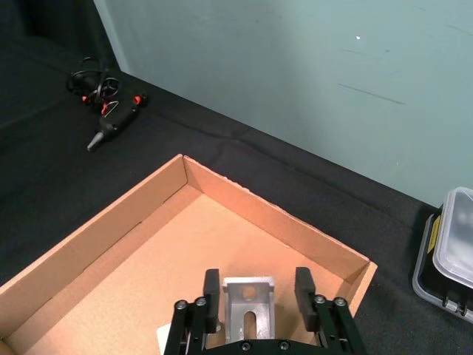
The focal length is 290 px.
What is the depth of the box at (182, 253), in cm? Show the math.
Real size ≈ 23.4 cm
Edges: (30, 265), (337, 241)
Apparent size = √((337 - 30)² + (265 - 241)²) = 308 px
Distance = focal length · real size / apparent size = 290 · 23.4 / 308 = 22.0 cm
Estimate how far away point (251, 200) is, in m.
0.265
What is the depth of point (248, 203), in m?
0.270
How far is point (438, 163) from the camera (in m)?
0.542
